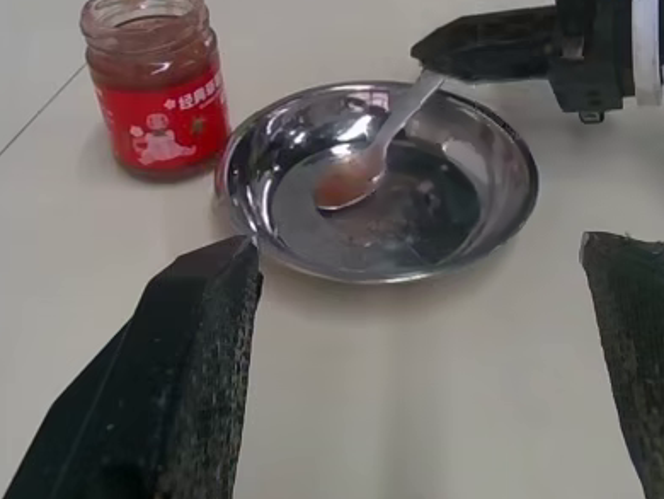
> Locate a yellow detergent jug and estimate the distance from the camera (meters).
I don't see the yellow detergent jug anywhere in the frame.
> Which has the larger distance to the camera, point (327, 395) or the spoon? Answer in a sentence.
The farther one is the spoon.
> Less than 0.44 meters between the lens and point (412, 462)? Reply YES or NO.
YES
